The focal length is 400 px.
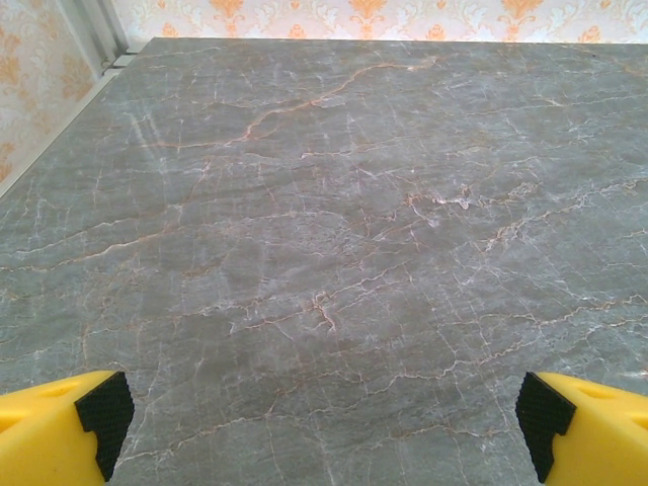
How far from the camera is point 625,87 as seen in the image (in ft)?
1.007

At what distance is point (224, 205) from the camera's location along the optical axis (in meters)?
0.249

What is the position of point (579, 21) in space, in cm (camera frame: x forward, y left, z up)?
(36.1, -23.8, 20.3)

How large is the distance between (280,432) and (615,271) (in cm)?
18.3

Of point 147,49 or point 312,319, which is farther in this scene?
point 147,49

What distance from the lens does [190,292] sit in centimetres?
20.9

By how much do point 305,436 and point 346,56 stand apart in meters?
0.326

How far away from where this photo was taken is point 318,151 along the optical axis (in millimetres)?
278

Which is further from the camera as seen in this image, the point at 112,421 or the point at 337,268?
the point at 337,268

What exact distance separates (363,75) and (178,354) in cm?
27.1

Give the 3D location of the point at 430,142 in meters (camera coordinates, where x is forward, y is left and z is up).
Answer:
(0.278, -0.078, 0.071)

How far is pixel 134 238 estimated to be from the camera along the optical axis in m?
0.236

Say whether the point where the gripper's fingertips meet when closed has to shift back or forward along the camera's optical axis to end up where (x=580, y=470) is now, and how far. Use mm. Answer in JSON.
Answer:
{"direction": "back", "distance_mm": 20}

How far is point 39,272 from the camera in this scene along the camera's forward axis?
0.224 m

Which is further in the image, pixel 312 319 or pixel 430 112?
pixel 430 112

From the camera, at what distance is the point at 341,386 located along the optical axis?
0.567ft

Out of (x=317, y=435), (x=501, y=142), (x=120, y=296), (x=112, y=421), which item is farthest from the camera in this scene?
(x=501, y=142)

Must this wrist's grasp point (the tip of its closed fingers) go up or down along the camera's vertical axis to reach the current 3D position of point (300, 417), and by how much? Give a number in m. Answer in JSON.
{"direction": "down", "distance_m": 0.038}

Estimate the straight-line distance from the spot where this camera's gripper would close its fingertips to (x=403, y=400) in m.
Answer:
0.087

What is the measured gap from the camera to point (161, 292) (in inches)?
8.28

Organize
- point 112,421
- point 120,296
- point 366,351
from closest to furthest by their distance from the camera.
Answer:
point 112,421
point 366,351
point 120,296

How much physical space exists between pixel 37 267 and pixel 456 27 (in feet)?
1.303

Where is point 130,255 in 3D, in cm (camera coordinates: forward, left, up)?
(22.8, 10.9, -0.7)

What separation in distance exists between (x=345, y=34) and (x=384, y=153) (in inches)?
7.75

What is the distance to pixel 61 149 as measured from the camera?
0.981ft

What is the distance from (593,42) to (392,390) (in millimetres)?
390

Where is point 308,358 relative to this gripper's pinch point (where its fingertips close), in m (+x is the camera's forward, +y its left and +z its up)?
(0.088, 0.006, -0.018)
